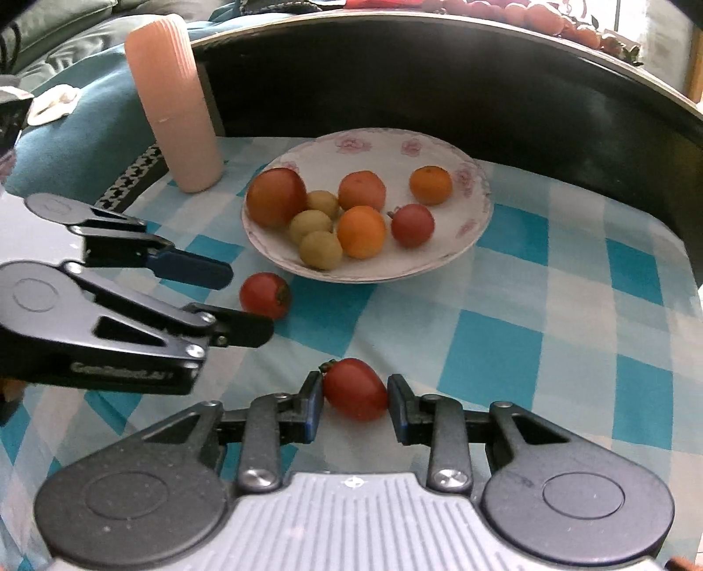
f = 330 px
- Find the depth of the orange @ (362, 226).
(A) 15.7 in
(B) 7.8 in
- B
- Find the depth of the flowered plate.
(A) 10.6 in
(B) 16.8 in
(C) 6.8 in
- A
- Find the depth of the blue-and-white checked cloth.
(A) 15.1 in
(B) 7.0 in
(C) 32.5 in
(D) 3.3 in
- B
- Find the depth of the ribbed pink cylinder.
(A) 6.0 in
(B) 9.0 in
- B
